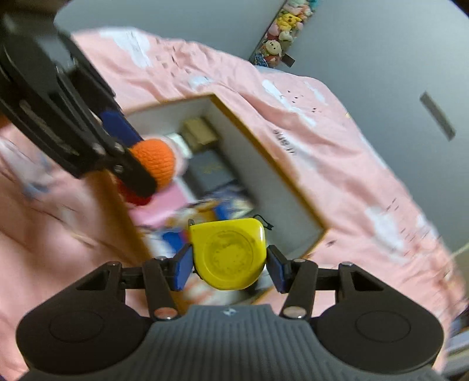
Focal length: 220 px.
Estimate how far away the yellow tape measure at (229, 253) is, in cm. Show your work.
True size ≈ 4.3 cm
Endpoints: (225, 220), (234, 290)
Apparent size = √((234 - 225)² + (290 - 220)²) = 71 px
Distance = focal length · true size / apparent size = 220 · 4.3 / 71 = 13.3 cm
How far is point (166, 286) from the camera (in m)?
0.073
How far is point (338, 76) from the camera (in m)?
1.524
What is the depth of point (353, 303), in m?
0.053
